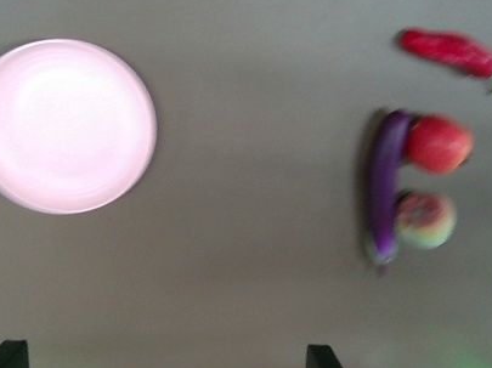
Query: Claim one: the red fruit near (439,145) is bigger than the pink plate near (61,122). Claim two: the pink plate near (61,122) is bigger than the red fruit near (439,145). Which claim is false, claim one or claim two?
1: claim one 2: claim two
Result: 1
Query: If you ran np.fliplr on the photo, which side would the pink plate near (61,122) appear on, right or left?
1: left 2: right
Result: 2
Query: Claim one: the red fruit near (439,145) is bigger than the pink plate near (61,122). Claim two: the pink plate near (61,122) is bigger than the red fruit near (439,145). Which claim is true, claim two or claim one?
1: claim one 2: claim two
Result: 2
